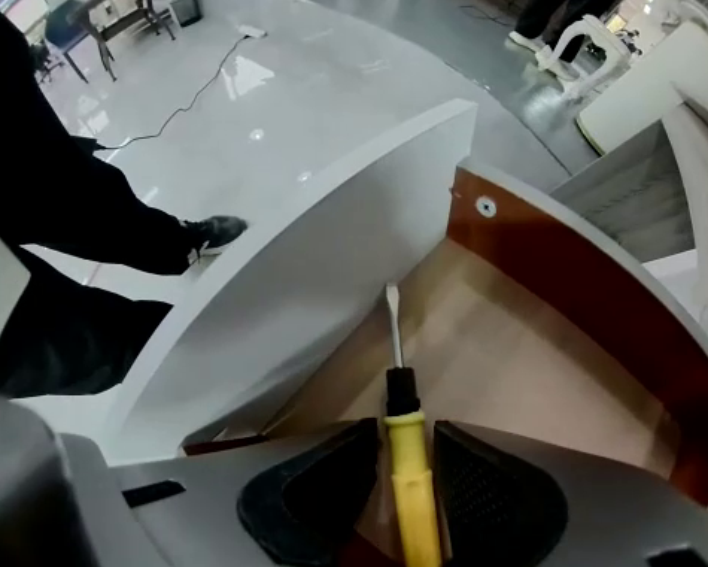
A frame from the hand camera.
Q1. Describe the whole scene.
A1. A gripper with dark fingertips holds a flathead screwdriver with a yellow handle over an open, drawer-like compartment with white and reddish-brown sides. Around it is a shiny light grey floor with a cable lying across it. A person in dark clothing stands on the left, and another person's legs and some white furniture are at the upper right.

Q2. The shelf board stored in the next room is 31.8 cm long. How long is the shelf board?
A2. 31.8 cm

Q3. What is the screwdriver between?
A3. The gripper's two dark fingers

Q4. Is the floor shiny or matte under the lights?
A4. Shiny, with bright reflections

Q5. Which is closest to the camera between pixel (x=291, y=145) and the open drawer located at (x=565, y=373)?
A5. The open drawer located at (x=565, y=373)

